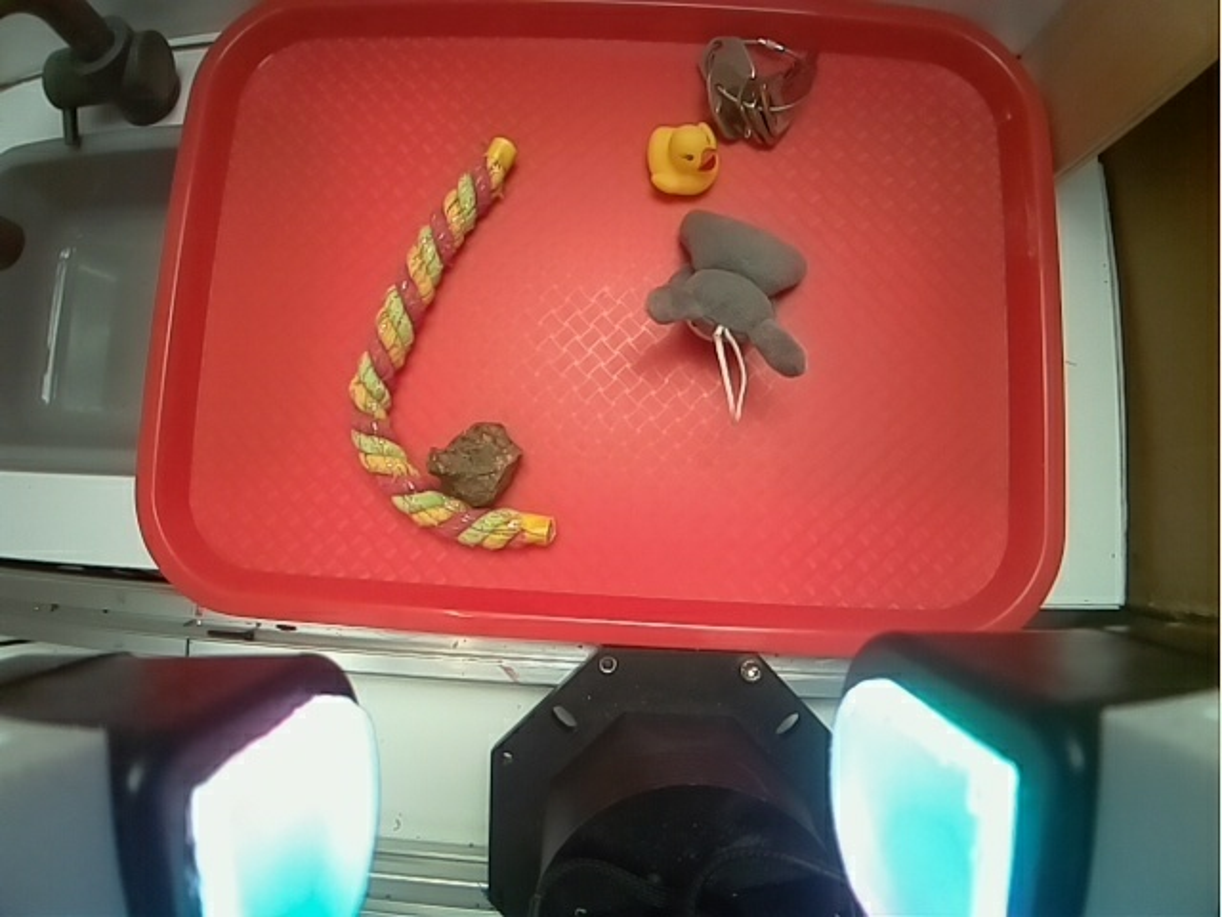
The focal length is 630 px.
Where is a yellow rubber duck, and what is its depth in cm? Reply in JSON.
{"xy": [684, 157], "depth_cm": 28.1}
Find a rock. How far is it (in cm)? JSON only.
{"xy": [476, 463], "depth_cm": 26.3}
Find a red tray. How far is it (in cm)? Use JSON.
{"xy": [917, 535], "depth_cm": 28.5}
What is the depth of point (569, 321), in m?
0.29
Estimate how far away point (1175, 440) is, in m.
0.28
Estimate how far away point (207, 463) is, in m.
0.29
